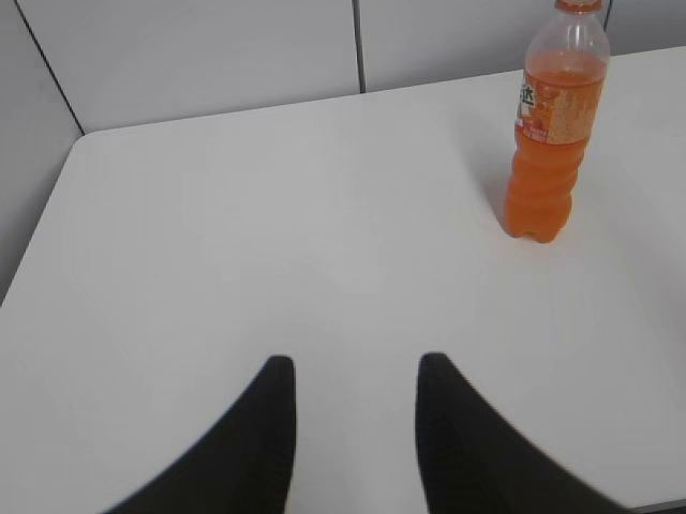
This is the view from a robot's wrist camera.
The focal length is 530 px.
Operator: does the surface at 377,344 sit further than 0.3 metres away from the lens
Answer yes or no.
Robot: yes
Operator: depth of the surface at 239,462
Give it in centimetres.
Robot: 7.8 centimetres
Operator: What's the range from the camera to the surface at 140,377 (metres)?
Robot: 0.440 metres
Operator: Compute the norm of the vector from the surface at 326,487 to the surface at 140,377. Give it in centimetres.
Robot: 18.3 centimetres
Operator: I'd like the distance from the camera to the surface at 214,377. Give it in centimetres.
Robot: 43.3 centimetres
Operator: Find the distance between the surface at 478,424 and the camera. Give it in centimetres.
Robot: 8.8 centimetres
